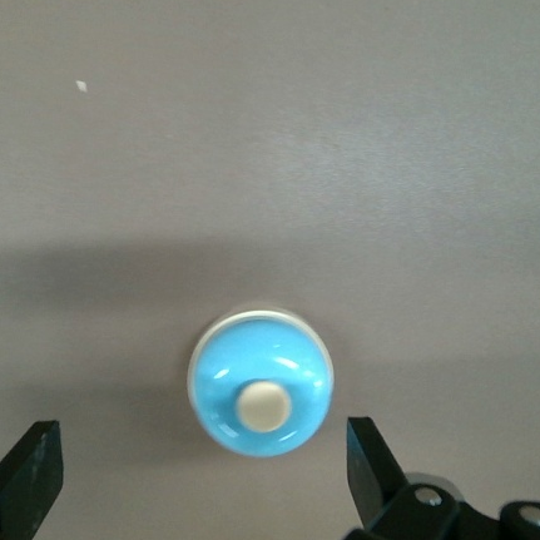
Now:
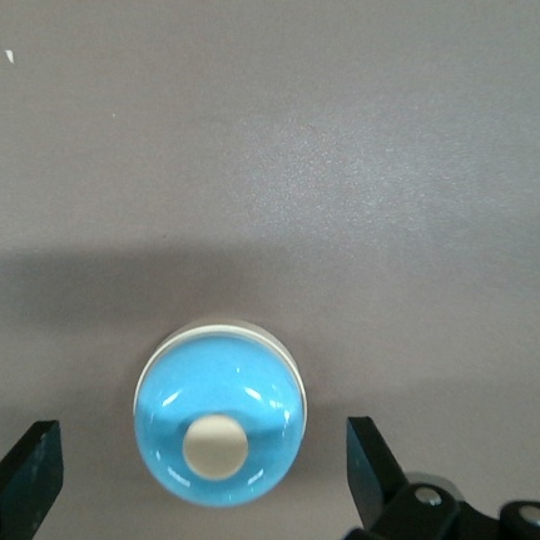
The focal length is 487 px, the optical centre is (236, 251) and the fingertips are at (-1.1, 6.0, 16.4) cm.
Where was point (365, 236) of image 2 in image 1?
[379, 236]
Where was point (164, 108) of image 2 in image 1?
[211, 130]
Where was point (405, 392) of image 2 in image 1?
[412, 365]
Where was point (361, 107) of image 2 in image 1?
[377, 128]
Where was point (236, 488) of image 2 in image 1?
[279, 439]
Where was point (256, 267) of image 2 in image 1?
[288, 262]
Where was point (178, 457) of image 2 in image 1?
[231, 416]
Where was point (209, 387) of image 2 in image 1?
[255, 360]
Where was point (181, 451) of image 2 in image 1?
[234, 411]
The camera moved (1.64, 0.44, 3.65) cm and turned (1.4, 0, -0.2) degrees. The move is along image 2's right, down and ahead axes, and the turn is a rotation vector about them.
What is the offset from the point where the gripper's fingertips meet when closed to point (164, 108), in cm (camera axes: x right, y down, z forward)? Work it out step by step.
Match in image 1: (211, 130)
Lens distortion: small
Corrected for the turn = (211, 130) rotated by (-1.4, 0, 0.2) degrees = (212, 142)
Disparity in x = 212 − 164 = 48 px
Pixels from centre = 212 − 236 = -24 px
Depth = (focal length × move right − pixels from centre × move ahead) / disparity = (487 × 1.64 − (-24) × 3.65) / 48 = (798.68 − (-87.6)) / 48 = 886.28 / 48 = 18.5 cm
Right of the camera = (x − centre x) × depth / focal length = (164 − 236) × 18.5 / 487 = -2.7 cm
Down from the camera = (y − centre y) × depth / focal length = (108 − 251) × 18.5 / 487 = -5.4 cm
Offset = (right, down, depth) − fingertips = (-2.7, -5.4, 18.5) − (-1.1, 6.0, 16.4) = (-1.6, -11.4, 2.1) cm
Between the fingers? no
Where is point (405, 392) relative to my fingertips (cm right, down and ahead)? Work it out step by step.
Match in image 1: (412, 365)
Lens distortion: small
Corrected for the turn = (412, 365) rotated by (-1.4, 0, 0.2) degrees = (413, 378)
Disparity in y = 378 − 392 = -14 px
Pixels from centre = 378 − 251 = 127 px
Depth = (focal length × move down − pixels from centre × move ahead) / disparity = (487 × 0.44 − 127 × 3.65) / (-14) = (214.28 − 463.55) / (-14) = -249.27 / (-14) = 17.8 cm
Right of the camera = (x − centre x) × depth / focal length = (405 − 236) × 17.8 / 487 = 6.2 cm
Down from the camera = (y − centre y) × depth / focal length = (392 − 251) × 17.8 / 487 = 5.2 cm
Offset = (right, down, depth) − fingertips = (6.2, 5.2, 17.8) − (-1.1, 6.0, 16.4) = (7.3, -0.8, 1.4) cm
Between the fingers? no
